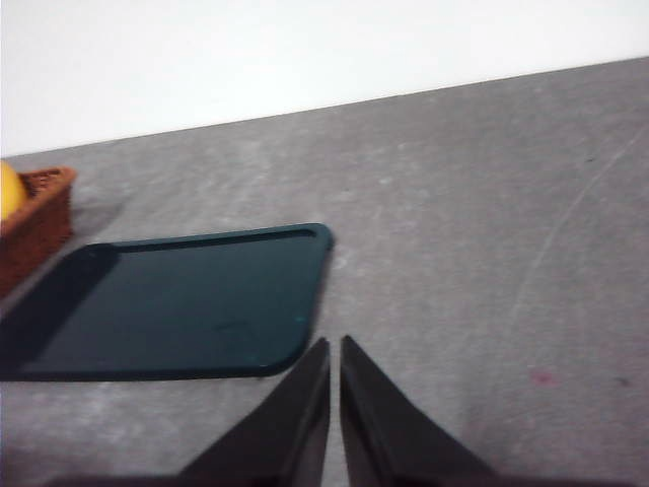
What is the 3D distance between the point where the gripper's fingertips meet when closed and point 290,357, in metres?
0.167

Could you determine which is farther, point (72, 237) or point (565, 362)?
point (72, 237)

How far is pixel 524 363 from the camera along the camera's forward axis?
25.1 centimetres

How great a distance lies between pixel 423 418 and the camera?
3.19 inches

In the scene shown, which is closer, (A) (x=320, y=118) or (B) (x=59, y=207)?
(B) (x=59, y=207)

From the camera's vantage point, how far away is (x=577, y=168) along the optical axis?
0.410 metres

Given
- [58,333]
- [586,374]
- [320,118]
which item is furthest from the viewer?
[320,118]

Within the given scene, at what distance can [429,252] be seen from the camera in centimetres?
35.2

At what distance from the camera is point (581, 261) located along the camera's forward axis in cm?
31.0

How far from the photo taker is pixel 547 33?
24.29 inches

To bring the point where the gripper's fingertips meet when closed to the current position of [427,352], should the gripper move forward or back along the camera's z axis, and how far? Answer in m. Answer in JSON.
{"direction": "forward", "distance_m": 0.147}

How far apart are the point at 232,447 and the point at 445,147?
0.474 meters

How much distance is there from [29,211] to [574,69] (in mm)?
678

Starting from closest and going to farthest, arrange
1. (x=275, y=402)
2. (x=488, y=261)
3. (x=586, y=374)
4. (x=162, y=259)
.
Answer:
(x=275, y=402)
(x=586, y=374)
(x=488, y=261)
(x=162, y=259)

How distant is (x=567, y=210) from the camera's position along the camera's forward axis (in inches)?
14.19

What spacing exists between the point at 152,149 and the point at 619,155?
2.026 ft

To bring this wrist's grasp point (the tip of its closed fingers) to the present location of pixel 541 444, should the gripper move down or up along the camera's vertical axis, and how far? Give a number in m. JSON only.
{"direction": "down", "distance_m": 0.064}

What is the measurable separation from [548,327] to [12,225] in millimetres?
437

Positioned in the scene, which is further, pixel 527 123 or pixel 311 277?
pixel 527 123

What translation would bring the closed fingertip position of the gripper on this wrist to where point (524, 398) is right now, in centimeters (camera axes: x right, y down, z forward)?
(9.7, 5.0, 11.0)

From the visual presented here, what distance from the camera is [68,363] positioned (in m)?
0.323

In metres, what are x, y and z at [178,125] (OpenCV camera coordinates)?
(-0.257, -0.196, 0.767)

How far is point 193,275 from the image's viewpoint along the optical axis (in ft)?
1.263

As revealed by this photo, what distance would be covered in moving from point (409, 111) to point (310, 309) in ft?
1.312

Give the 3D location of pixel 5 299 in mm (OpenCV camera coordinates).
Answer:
(-300, 53, 421)

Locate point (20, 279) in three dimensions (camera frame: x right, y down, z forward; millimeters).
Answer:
(-299, 36, 440)

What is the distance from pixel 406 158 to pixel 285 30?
305 millimetres
